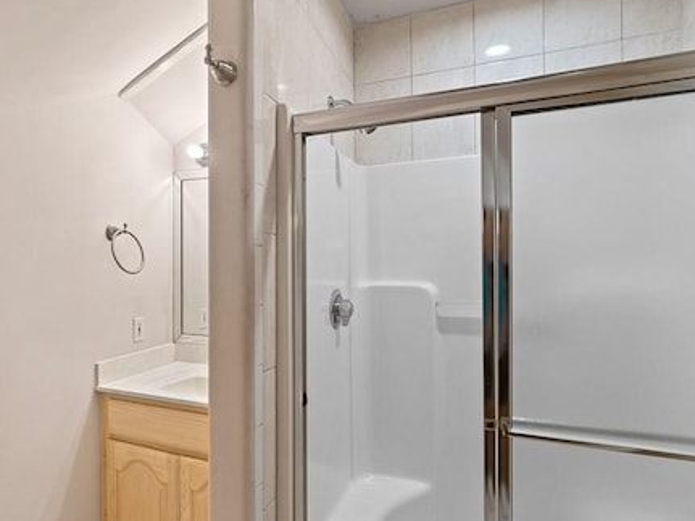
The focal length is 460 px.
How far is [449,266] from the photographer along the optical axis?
184 centimetres

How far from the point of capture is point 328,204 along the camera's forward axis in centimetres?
146

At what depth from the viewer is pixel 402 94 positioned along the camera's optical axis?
208cm

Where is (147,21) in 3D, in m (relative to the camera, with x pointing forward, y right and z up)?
(1.48, -0.67, 0.80)

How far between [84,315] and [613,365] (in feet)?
6.13

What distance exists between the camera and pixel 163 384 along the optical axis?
1.97 m

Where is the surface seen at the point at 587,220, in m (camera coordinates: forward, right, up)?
(1.18, 0.57, 0.10)

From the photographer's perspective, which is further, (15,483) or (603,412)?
(15,483)

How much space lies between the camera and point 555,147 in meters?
1.17

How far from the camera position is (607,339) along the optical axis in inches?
46.8

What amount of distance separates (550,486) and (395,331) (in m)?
0.79

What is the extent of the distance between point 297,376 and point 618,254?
855 mm

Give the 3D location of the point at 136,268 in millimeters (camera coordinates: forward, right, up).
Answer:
(2116, -1021, -39)

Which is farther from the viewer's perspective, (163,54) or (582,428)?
(163,54)

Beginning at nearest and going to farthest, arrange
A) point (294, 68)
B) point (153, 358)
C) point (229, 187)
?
point (229, 187) < point (294, 68) < point (153, 358)

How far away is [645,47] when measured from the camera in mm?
1856

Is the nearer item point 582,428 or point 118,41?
point 582,428

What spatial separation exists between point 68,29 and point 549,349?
5.19 feet

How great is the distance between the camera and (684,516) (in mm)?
1167

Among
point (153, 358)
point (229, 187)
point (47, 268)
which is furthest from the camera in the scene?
point (153, 358)

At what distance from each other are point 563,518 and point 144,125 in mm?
2237

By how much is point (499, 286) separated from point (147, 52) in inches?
59.2

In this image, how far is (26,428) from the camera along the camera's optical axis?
62.0 inches
